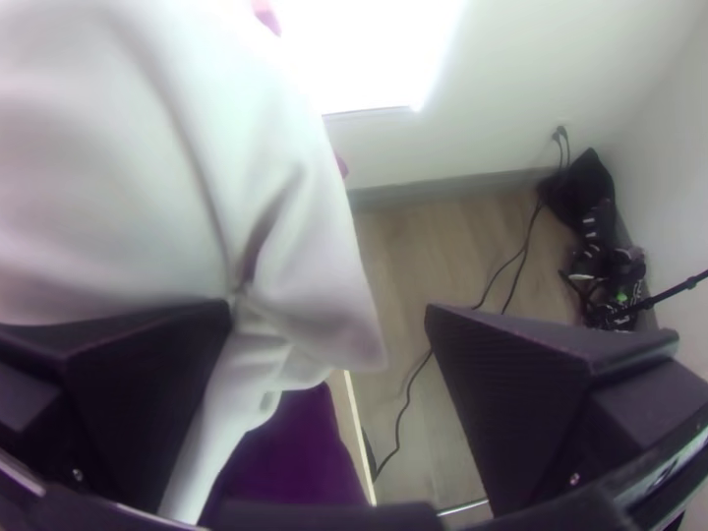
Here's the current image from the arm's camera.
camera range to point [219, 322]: 95 millimetres
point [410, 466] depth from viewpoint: 928 millimetres
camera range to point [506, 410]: 69 millimetres
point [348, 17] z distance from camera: 480 millimetres
